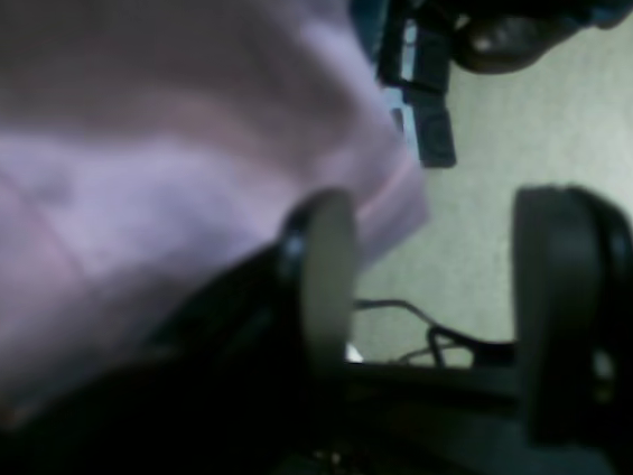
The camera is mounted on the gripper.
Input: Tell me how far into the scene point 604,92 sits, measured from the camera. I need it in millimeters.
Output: About 1063 millimeters.
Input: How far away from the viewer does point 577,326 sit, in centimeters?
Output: About 7.7 centimeters.
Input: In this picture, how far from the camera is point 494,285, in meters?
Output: About 0.975 meters.
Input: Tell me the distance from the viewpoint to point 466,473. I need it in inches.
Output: About 7.7 inches.
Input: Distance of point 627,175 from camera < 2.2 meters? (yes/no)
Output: Yes.
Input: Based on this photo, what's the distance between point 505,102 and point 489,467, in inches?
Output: About 37.0 inches.
